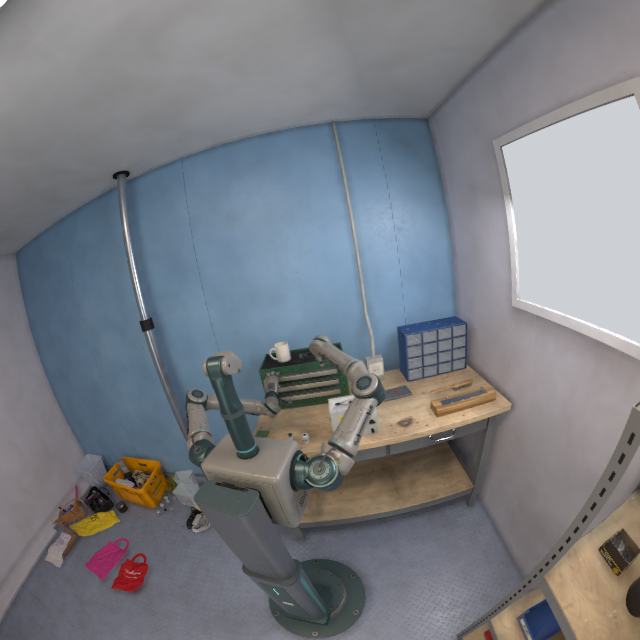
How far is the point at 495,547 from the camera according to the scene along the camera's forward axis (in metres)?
0.995

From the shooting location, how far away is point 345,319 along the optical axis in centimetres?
166.9

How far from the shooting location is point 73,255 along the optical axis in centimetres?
150.4

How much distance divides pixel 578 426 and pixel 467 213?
3.848 ft

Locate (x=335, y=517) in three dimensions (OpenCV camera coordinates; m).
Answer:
(0.092, 1.177, 1.342)

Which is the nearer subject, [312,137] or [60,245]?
[312,137]

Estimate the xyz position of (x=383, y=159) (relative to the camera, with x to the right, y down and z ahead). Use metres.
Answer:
(0.379, -0.959, 1.419)

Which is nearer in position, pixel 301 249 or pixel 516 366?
pixel 516 366

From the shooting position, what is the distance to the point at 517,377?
3.460 ft

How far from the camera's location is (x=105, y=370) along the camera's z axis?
175.1cm

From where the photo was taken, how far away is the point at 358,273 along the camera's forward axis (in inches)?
62.91

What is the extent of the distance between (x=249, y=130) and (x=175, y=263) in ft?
3.063

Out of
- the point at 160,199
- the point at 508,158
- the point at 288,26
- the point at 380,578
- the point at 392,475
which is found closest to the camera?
the point at 288,26

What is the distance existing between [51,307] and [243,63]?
244.3 cm

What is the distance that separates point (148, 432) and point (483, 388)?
8.164 ft

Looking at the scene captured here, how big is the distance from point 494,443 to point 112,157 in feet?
8.866

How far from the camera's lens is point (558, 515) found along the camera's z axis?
0.636m

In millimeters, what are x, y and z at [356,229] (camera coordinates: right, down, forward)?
(212, -527, 1531)

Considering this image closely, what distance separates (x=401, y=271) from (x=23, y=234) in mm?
3018

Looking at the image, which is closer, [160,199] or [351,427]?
[351,427]

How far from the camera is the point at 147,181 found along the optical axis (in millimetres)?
1407

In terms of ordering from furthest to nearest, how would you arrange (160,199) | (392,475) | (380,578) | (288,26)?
(392,475)
(160,199)
(380,578)
(288,26)

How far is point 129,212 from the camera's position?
4.771 ft
